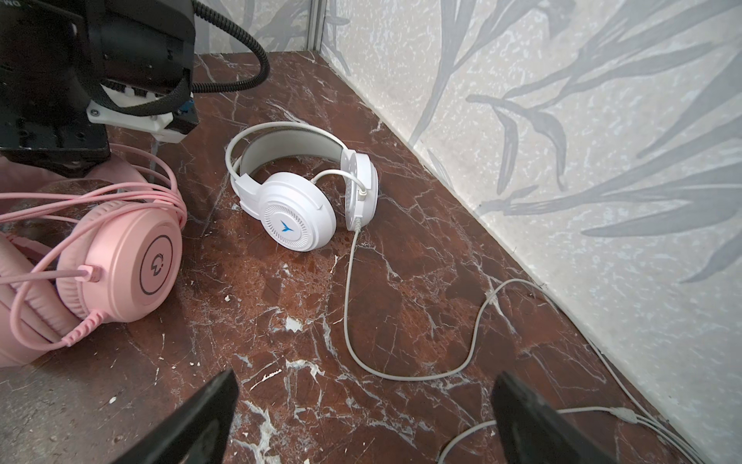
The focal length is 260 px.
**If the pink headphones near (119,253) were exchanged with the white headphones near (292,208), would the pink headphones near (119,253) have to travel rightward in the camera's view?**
yes

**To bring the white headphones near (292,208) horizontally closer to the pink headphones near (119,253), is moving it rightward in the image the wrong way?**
yes

